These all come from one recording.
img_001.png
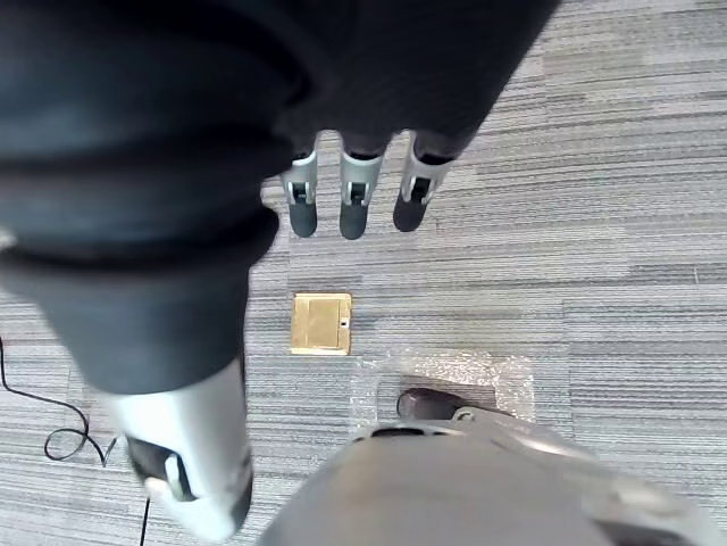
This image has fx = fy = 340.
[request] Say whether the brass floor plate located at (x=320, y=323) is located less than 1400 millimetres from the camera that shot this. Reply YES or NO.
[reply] YES
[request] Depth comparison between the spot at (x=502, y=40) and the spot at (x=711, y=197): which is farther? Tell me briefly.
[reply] I'd go with the spot at (x=711, y=197).
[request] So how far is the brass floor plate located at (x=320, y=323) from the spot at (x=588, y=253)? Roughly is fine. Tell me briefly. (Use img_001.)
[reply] 471 millimetres or so.
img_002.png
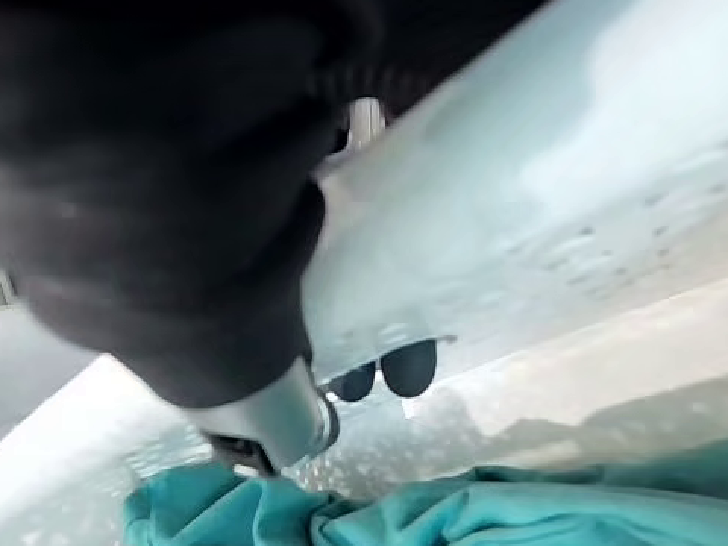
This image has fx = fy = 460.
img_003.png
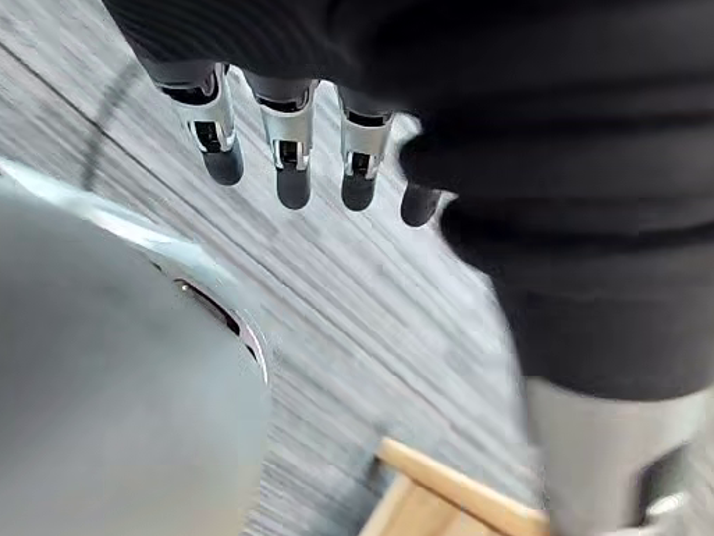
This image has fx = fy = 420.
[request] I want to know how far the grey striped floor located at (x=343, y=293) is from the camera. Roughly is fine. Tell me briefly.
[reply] It's about 600 millimetres away.
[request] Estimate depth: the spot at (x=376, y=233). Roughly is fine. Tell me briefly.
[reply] I'd estimate 628 millimetres.
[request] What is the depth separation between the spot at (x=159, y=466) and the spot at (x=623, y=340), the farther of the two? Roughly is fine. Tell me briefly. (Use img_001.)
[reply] 480 millimetres behind.
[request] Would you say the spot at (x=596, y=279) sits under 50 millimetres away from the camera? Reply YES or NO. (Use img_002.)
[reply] NO
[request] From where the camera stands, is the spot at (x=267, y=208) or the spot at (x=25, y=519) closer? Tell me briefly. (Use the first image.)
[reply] the spot at (x=267, y=208)
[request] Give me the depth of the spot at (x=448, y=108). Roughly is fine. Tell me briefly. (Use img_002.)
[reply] About 68 millimetres from the camera.
